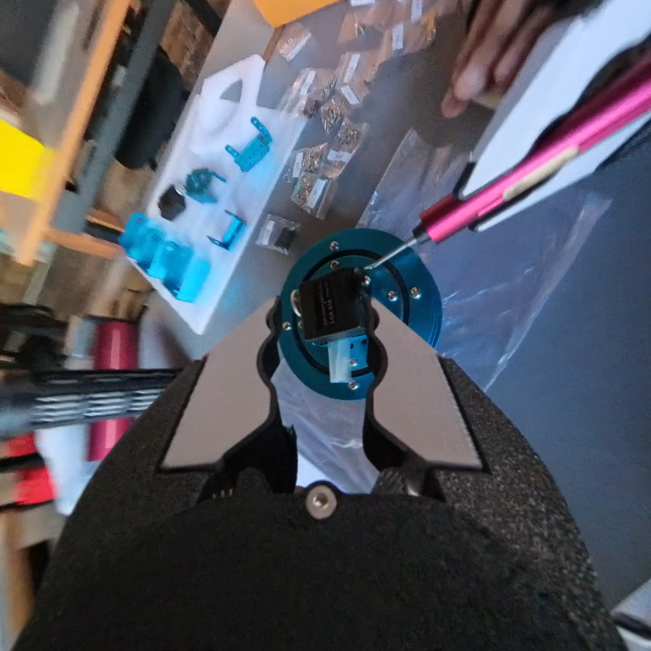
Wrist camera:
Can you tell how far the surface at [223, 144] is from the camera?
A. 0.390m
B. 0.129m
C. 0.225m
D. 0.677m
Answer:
A
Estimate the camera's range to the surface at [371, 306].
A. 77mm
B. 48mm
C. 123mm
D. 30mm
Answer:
C
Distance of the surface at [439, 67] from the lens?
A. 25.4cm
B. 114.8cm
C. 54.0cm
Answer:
A
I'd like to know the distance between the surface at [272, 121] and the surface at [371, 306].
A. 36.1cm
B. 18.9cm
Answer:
A
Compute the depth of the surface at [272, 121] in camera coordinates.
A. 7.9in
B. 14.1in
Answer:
B
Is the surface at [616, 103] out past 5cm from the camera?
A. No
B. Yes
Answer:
B
